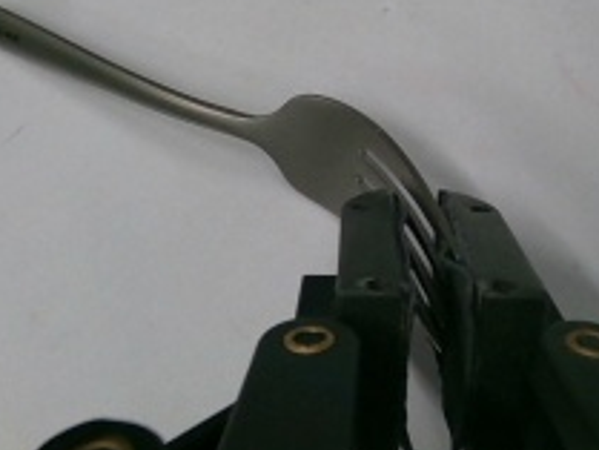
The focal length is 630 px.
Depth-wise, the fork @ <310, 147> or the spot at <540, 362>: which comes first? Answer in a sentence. Of the fork @ <310, 147> and the spot at <540, 362>, the shallower in depth is the spot at <540, 362>.
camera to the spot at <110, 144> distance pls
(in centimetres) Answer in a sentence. From the lens, the spot at <110, 144> is about 16.2 centimeters away.
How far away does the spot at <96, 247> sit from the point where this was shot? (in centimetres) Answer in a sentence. Along the camera's viewing axis, the spot at <96, 247> is 15.0 centimeters out.
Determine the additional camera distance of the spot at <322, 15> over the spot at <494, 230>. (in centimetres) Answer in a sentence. The spot at <322, 15> sits deeper in the scene than the spot at <494, 230>, by 7.0 centimeters.
